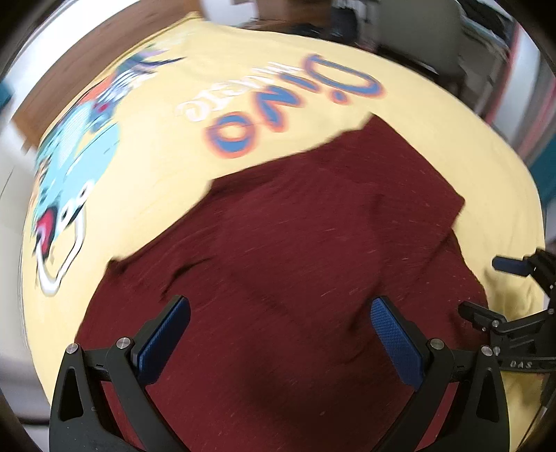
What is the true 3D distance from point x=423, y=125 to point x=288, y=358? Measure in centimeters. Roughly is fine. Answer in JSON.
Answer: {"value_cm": 39}
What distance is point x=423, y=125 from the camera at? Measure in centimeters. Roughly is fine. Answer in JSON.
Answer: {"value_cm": 27}
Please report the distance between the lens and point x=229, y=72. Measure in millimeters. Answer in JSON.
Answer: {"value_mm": 437}
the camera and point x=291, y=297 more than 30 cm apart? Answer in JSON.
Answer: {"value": false}
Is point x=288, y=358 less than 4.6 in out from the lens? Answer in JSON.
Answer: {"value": false}
